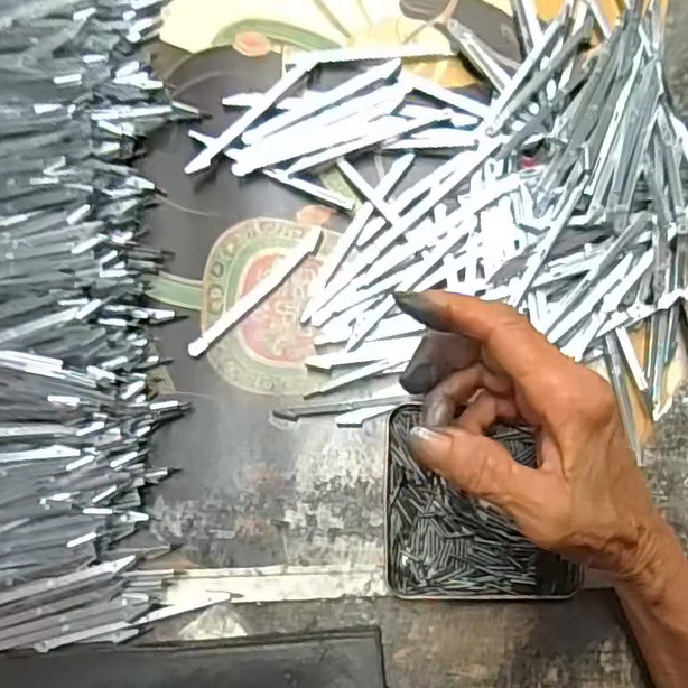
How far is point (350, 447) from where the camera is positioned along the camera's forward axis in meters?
0.33

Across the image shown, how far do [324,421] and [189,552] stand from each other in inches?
3.62

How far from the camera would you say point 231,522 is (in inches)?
12.80

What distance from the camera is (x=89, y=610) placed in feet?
1.02

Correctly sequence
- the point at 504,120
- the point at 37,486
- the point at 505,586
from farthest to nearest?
the point at 504,120 → the point at 37,486 → the point at 505,586

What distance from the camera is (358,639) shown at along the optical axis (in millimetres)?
291

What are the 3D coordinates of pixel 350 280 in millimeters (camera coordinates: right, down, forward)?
(6, -28, 351)

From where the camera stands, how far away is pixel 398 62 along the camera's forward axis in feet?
1.26

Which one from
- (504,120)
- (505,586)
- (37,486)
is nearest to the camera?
(505,586)

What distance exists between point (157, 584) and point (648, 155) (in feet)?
1.05

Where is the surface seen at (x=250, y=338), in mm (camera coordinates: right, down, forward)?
(-45, 2, 352)

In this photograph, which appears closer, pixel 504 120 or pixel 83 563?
pixel 83 563

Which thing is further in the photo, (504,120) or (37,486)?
(504,120)

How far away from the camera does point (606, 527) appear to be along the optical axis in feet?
0.71

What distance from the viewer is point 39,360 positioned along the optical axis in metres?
0.33

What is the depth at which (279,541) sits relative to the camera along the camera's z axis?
1.043 feet

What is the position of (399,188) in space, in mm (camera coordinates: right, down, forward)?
(32, -75, 363)

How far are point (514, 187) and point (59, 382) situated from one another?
0.766 ft

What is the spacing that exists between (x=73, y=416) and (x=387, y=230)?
0.17 m

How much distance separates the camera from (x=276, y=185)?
1.218 ft

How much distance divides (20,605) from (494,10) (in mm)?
387

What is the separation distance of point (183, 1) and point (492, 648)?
0.37 metres

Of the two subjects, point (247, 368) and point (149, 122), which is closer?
point (247, 368)
